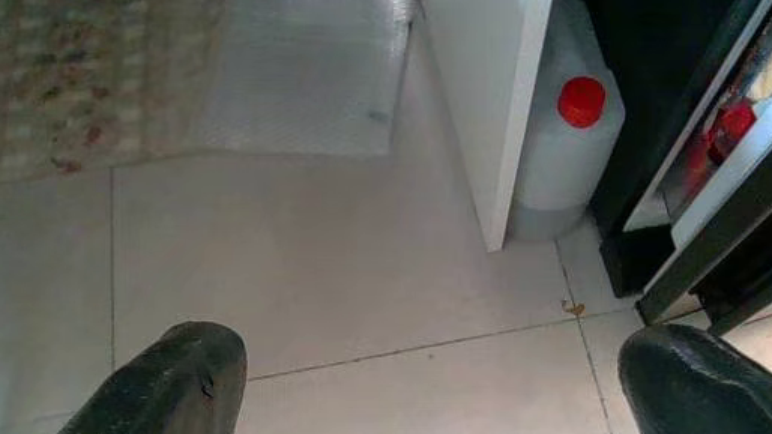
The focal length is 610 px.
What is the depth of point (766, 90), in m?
0.450
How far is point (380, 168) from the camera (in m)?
0.806
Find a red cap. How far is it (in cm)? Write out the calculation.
Position in the image: (582, 101)
Endpoints: (561, 95), (602, 109)
Size in the image = √((602 − 561)² + (109 − 95)²) = 43 px
Physical size ≈ 3.9 cm
Distance = focal length × physical size / size in the image = 610 × 3.9 / 43 = 55.3 cm
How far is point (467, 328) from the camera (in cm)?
72.5
